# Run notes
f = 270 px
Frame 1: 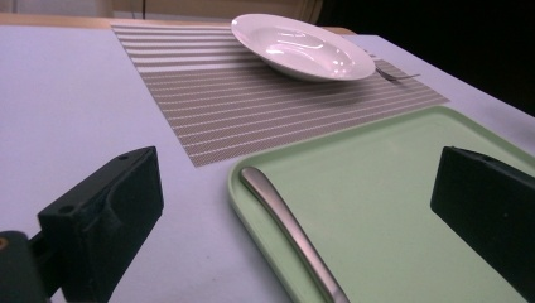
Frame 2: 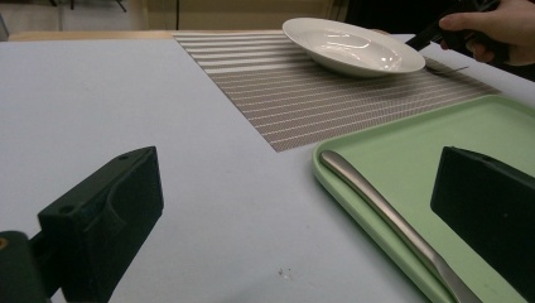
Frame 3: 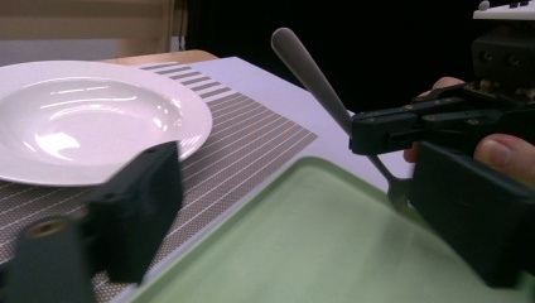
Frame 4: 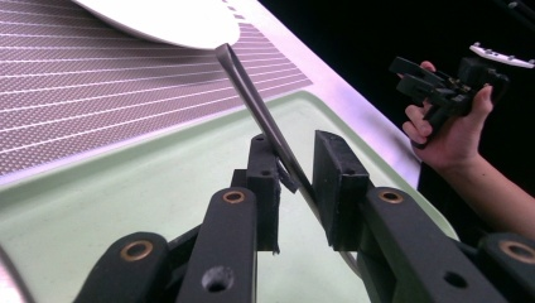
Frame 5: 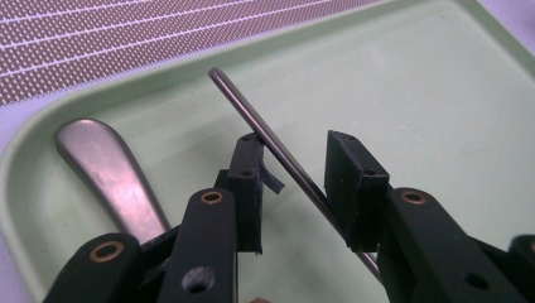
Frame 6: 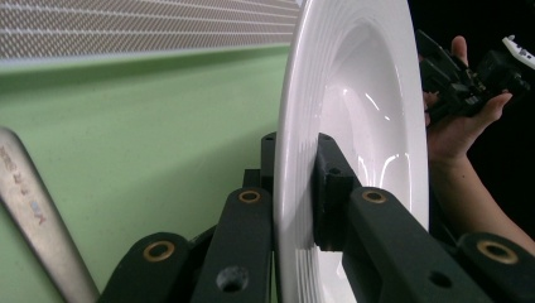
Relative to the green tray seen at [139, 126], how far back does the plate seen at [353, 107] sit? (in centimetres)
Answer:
4.5 centimetres
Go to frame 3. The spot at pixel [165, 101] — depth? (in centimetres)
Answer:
31.9 centimetres
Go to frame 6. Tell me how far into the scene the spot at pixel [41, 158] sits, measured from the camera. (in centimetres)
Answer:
10.3 centimetres
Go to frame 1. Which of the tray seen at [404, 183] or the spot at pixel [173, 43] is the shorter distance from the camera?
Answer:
the tray seen at [404, 183]
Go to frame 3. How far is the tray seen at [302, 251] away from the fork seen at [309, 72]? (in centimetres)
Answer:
14.6 centimetres
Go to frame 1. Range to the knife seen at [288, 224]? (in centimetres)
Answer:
18.3 centimetres
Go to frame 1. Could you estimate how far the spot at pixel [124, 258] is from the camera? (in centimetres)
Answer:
7.0 centimetres
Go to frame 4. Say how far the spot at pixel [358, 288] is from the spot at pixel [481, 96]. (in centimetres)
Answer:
31.2 centimetres
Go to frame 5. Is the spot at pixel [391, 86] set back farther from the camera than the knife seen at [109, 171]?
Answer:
yes
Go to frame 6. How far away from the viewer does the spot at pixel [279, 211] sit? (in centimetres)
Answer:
7.2 centimetres
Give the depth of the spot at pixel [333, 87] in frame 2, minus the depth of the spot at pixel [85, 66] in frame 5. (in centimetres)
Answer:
23.8 centimetres
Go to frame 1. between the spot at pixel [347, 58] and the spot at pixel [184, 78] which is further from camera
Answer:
the spot at pixel [347, 58]
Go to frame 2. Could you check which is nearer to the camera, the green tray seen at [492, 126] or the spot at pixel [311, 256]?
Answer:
the spot at pixel [311, 256]
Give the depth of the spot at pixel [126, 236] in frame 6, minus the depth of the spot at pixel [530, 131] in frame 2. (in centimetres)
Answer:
-22.5 centimetres
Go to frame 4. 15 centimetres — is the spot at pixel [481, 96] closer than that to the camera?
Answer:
no
